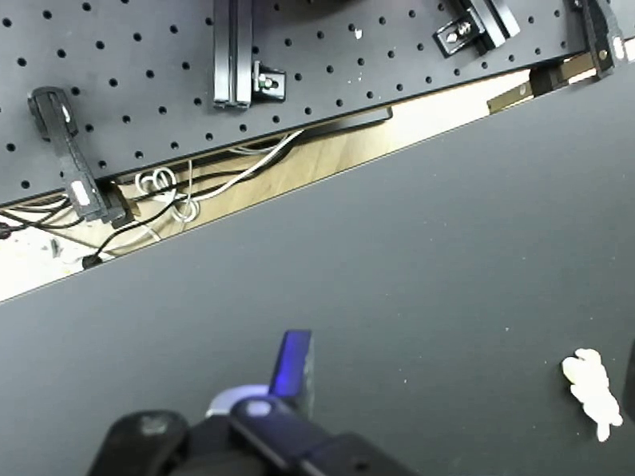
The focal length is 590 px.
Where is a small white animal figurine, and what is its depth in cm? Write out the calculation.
Pixel: (585, 370)
Edges: (576, 350), (610, 434)
Span in pixels = √((610 - 576)² + (434 - 350)²) = 91 px
Actual span ≈ 10.1 cm
Distance = focal length · actual span / span in pixels = 590 · 10.1 / 91 = 65.5 cm
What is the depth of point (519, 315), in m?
0.611
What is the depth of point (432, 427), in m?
0.600
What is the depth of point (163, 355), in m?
0.519
